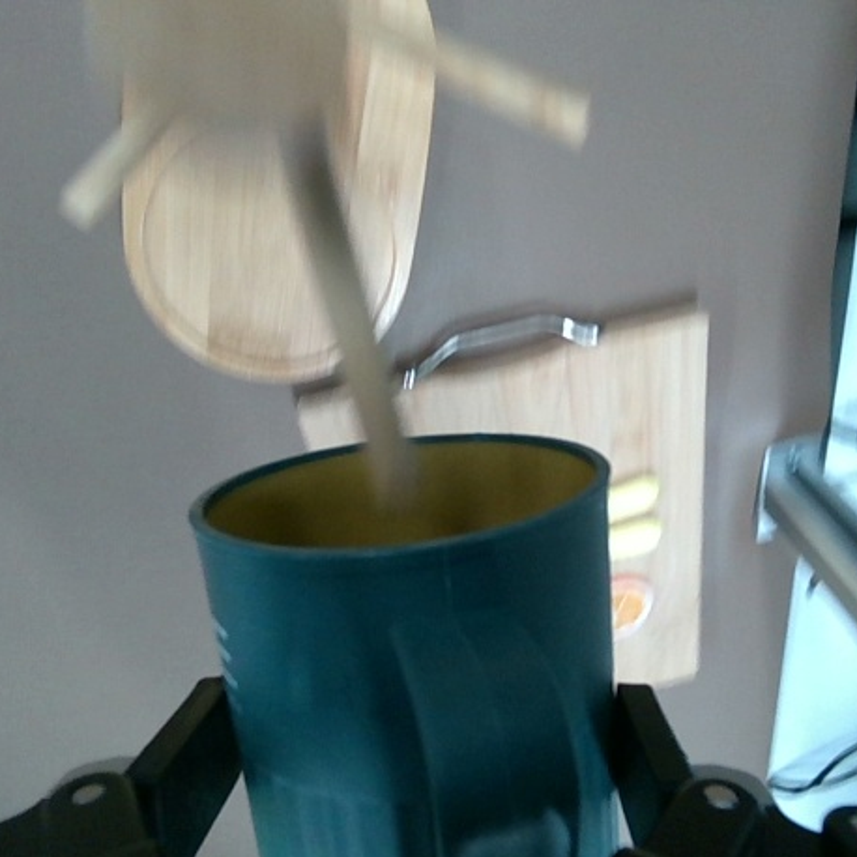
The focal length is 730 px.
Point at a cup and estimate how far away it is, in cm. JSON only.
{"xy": [418, 653], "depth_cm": 10.6}
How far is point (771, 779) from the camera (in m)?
0.775
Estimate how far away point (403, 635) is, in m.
0.106
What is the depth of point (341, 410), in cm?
40.4
